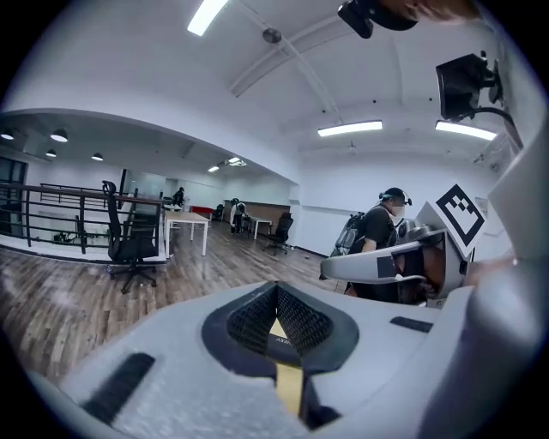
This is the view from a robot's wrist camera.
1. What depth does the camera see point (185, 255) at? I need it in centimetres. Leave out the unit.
223
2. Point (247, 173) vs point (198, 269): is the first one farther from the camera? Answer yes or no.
Yes.
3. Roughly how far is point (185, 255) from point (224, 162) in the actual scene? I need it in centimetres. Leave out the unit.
441
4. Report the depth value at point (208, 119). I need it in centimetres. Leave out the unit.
188
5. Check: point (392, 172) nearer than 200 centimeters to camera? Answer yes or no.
No.
